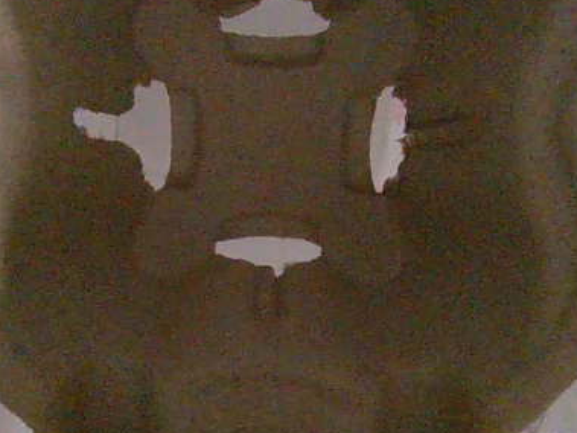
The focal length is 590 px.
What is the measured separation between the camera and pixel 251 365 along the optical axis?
84 millimetres

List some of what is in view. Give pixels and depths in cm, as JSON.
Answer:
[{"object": "brown pulp cup carrier", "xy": [268, 197], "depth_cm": 11.2}]

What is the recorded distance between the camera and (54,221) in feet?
0.314

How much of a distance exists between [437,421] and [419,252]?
0.099 feet

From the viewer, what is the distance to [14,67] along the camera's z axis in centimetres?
8.8

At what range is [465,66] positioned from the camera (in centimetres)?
9.7

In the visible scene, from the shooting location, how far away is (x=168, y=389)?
0.083m

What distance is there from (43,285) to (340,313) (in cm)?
4.8

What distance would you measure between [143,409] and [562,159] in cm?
7.0

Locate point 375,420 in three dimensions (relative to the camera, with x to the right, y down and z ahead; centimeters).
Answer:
(1.3, 3.0, 8.5)

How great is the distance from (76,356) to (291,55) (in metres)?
0.063

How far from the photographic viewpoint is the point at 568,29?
85 mm

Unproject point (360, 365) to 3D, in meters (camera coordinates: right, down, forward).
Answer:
(0.010, 0.022, 0.087)

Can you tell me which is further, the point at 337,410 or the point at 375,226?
the point at 375,226

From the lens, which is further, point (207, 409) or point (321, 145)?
point (321, 145)

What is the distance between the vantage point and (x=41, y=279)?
0.092 meters

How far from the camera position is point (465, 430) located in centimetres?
8.8
